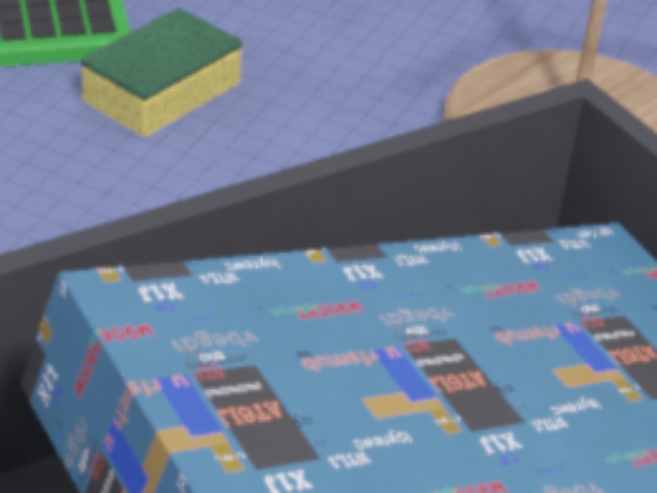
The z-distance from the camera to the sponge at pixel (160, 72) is 925 mm.
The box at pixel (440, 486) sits 552 mm from the camera.
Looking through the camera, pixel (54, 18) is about 997 mm away.
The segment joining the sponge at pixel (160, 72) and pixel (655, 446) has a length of 420 mm.
